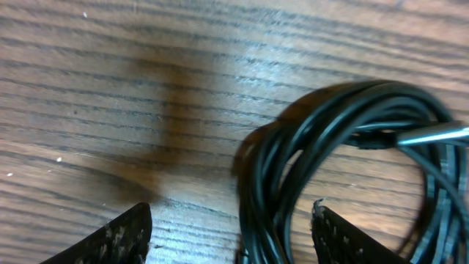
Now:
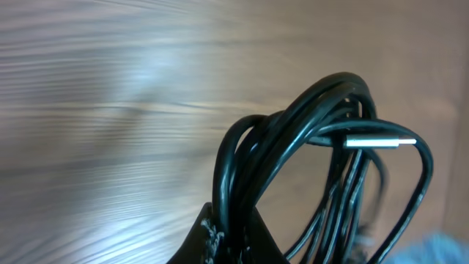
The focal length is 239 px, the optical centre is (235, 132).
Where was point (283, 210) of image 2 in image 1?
out of view
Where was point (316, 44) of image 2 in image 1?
out of view
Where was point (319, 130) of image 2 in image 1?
on the gripper
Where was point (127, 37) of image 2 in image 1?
out of view
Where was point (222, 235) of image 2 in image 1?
on the gripper
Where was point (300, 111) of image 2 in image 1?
on the gripper
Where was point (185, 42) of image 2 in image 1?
[325, 10]
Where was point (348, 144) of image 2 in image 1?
on the gripper
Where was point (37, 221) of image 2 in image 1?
out of view
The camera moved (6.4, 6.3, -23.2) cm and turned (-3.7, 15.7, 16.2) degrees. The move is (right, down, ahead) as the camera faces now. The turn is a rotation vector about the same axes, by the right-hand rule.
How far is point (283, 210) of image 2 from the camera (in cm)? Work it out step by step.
In image 1: out of view, so can't triangulate
Depth by eye ≈ 46.0 cm
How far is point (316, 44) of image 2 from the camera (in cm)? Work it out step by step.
In image 1: out of view, so can't triangulate
Depth by eye ≈ 44.2 cm
